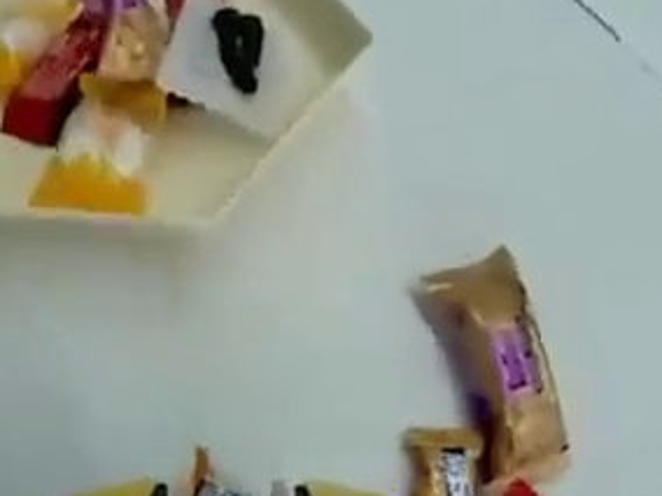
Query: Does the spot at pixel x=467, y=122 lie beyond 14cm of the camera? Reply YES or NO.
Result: YES
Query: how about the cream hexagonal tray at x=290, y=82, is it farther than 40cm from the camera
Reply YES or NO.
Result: NO
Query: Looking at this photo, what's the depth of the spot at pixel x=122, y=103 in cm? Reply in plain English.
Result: The depth is 18.2cm.
